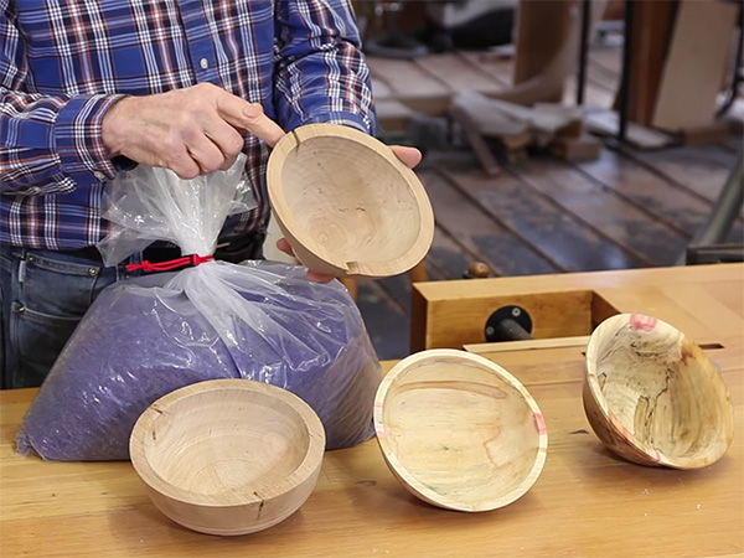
- What is the depth value of the clear plastic bag at x=197, y=331? In m, please.
- About 1.61 metres from the camera.
- Please report the distance between the lens and the light maple bowl at x=228, y=454. In m, please.
- Close to 1.54 metres.
- Find the distance between the spot at x=300, y=184 and the camera. In m, please.
- Close to 1.63 metres.
- Based on this photo, what's the distance between the clear plastic bag at x=197, y=331 and the light maple bowl at x=228, y=454? In m, please.
- Straight line: 0.13 metres.
- The spot at x=31, y=262 is how far from the camera? In m, please.
- Maybe 1.83 metres.
